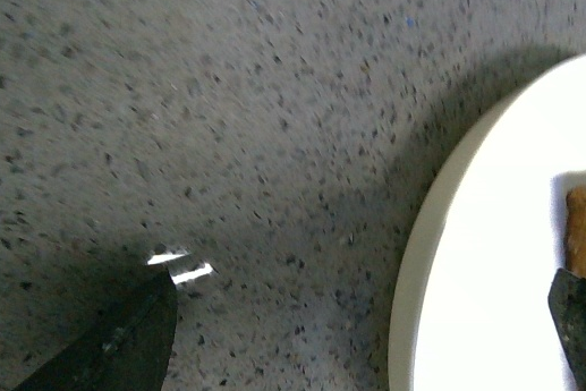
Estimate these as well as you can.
Operator: how far in front of the tool tip is the white plate at x=481, y=388, along the approach
Give it in inches. No need to be exact.
Robot: 1 in.
Operator: State the lateral offset of the white plate at x=481, y=388 with respect to the gripper tips.
(A) right by 2 in
(B) left by 2 in
Robot: (A) right by 2 in
Operator: Up or down in the image to point at the white plate at x=481, y=388?
(A) up
(B) down
Robot: (B) down
